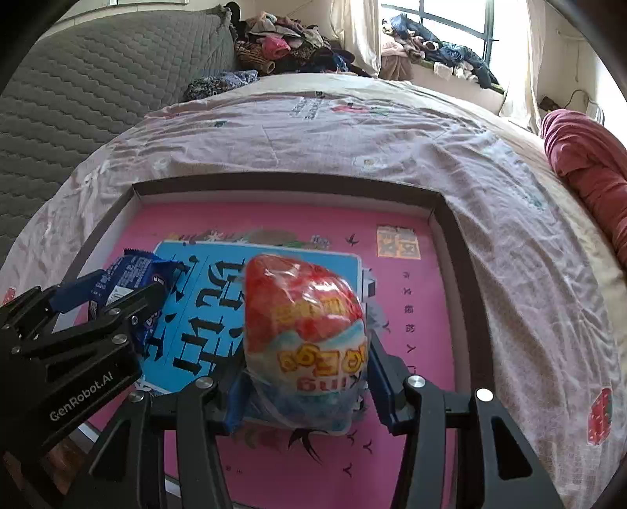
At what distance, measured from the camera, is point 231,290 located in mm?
150

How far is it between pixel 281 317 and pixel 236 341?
0.06 metres

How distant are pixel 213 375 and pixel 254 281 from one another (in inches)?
1.54

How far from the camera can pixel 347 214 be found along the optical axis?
7.40 inches

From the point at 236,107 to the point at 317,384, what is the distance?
21.35 inches

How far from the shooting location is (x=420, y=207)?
0.18 metres

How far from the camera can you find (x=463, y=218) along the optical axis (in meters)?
0.18

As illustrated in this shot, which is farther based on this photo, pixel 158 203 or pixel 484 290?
pixel 158 203

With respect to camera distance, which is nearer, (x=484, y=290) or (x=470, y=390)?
(x=470, y=390)

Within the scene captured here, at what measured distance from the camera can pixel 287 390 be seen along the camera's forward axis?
0.08m

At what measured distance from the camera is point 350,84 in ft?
2.36

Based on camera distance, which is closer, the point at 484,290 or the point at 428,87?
the point at 484,290

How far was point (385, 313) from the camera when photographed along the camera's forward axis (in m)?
0.14

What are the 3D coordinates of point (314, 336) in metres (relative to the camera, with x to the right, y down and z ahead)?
(0.001, 0.021, 0.078)

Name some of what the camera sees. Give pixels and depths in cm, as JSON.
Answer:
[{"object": "blue packet", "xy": [129, 270], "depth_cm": 13.9}, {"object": "tray", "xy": [282, 184], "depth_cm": 18.8}]

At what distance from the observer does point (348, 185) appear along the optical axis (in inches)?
7.12

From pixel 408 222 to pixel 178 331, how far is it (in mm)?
187

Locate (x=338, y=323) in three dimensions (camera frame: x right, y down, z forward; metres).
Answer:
(0.009, 0.017, 0.081)
